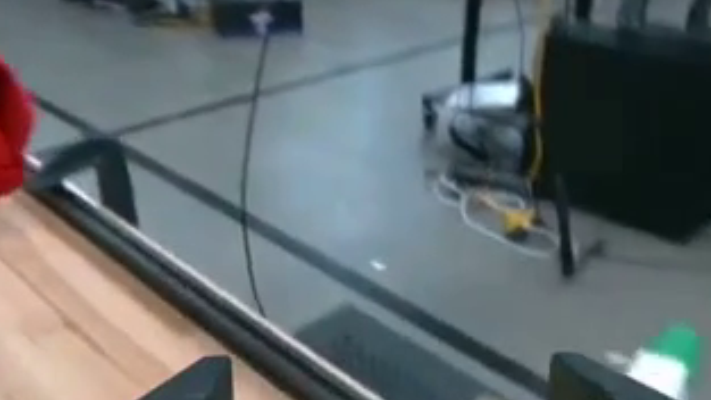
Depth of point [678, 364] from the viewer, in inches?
8.3
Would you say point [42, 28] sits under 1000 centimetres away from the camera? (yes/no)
Yes
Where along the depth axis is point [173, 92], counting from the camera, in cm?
373.5
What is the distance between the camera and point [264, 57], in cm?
426.0
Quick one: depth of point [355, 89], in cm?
377.3
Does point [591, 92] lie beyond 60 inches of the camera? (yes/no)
Yes
